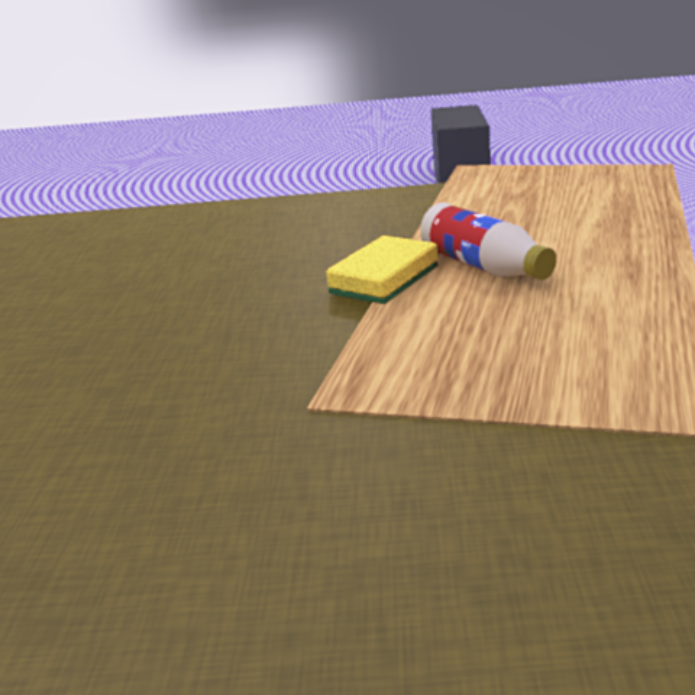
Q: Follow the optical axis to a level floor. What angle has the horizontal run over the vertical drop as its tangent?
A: 63°
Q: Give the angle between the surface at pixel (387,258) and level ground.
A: 0°
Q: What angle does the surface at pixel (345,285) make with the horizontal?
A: 89°
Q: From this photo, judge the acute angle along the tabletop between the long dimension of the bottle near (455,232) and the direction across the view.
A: 56°
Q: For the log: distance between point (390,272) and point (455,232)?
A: 8.7 cm
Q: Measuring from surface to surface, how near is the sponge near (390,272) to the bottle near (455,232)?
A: 0.5 cm
